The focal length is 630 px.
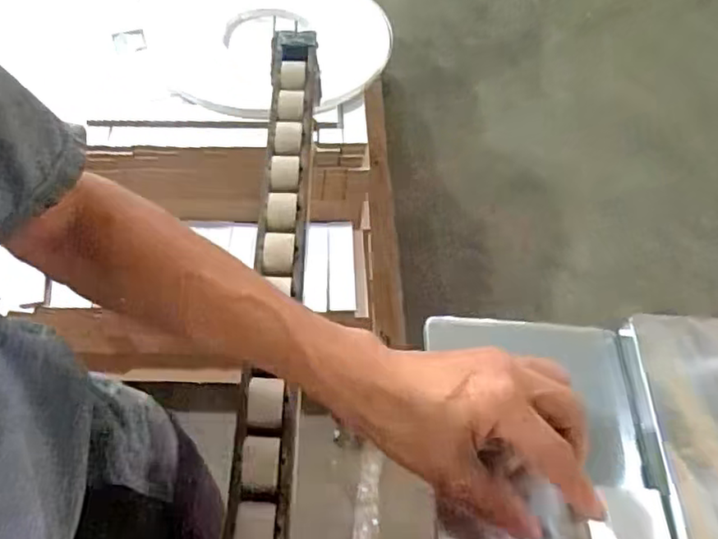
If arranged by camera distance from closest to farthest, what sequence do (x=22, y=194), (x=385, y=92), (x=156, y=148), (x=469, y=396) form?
(x=22, y=194) → (x=469, y=396) → (x=156, y=148) → (x=385, y=92)

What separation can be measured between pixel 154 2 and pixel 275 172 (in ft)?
2.890

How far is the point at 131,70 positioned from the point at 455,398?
1.007 metres

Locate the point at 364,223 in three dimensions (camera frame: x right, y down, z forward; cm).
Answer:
(0.6, -9.2, 124.1)

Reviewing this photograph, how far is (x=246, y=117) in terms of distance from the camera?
3.396 feet

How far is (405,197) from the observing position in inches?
64.65

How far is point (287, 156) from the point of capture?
0.567 metres

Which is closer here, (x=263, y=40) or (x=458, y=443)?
(x=458, y=443)

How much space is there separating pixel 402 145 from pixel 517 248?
402mm

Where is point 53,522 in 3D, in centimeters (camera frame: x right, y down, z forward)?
(-15.4, 12.6, 31.1)

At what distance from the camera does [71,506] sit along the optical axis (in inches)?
13.10

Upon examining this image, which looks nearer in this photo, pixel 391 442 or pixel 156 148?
pixel 391 442

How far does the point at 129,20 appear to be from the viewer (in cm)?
120.9

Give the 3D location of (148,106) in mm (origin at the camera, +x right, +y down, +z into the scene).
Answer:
(-373, -289, 1058)

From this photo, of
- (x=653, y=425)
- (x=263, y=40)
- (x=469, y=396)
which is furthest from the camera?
(x=263, y=40)

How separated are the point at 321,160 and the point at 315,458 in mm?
652

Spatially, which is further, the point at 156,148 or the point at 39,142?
the point at 156,148

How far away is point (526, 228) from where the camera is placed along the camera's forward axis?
66.69 inches

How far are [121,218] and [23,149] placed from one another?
88 millimetres

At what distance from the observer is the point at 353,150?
107.2 centimetres

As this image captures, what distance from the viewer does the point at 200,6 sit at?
1208mm

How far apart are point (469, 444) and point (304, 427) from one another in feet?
3.561

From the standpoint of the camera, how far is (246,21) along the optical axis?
3.902 ft
